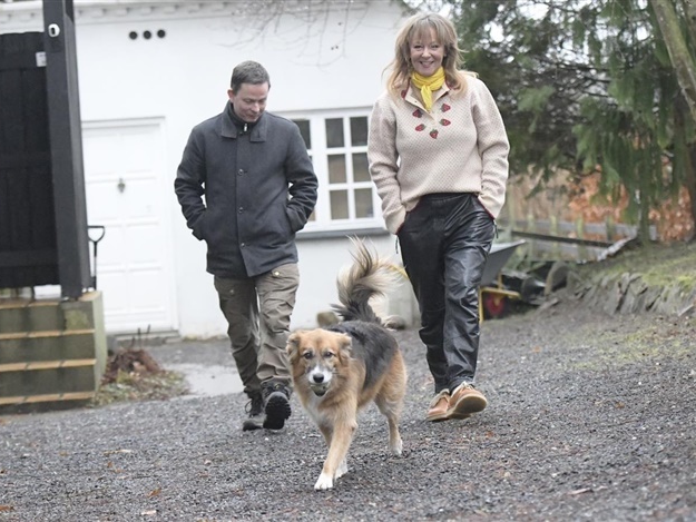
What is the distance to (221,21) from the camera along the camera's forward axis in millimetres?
15493

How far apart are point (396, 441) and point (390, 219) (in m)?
1.29

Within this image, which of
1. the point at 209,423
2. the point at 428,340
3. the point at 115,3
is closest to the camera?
the point at 428,340

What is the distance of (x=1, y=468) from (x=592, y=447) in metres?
3.66

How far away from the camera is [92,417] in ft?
31.0

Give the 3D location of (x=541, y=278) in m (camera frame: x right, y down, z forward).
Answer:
(2.68, 0.25, 16.20)

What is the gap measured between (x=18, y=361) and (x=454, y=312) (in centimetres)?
529

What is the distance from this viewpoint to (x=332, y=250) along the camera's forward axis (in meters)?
15.6

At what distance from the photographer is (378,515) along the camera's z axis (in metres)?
4.78

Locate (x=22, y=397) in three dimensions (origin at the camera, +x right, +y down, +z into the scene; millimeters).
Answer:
(-2838, 1196, 10244)

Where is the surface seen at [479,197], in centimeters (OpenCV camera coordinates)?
(73, -35, 651)

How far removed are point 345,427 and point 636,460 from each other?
135 cm

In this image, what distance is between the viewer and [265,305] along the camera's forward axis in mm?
7239

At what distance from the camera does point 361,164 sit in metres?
15.7

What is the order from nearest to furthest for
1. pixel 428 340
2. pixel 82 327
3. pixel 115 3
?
pixel 428 340, pixel 82 327, pixel 115 3

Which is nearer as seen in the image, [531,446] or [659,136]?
[531,446]

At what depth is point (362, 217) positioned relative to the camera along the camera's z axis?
51.7 feet

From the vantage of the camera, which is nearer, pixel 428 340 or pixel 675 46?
pixel 428 340

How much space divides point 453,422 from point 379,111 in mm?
1800

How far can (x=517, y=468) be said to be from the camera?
17.2 feet

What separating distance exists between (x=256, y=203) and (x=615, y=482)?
3.37 meters

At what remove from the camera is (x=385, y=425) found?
23.8 ft
